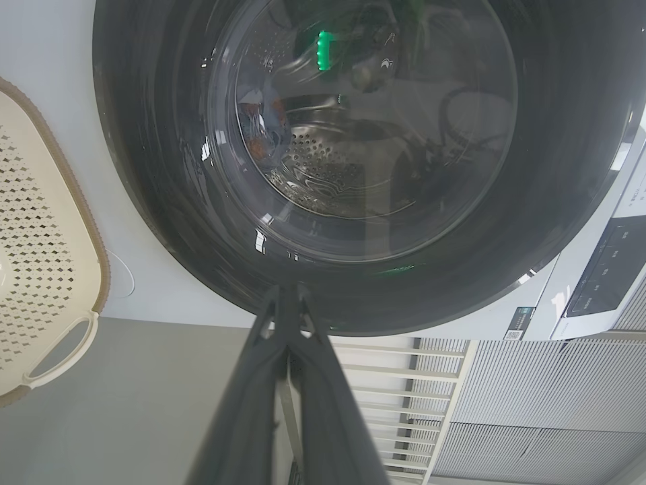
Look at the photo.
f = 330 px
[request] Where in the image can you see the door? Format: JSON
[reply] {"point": [148, 168]}
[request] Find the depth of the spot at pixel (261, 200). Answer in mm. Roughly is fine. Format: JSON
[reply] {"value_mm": 399}
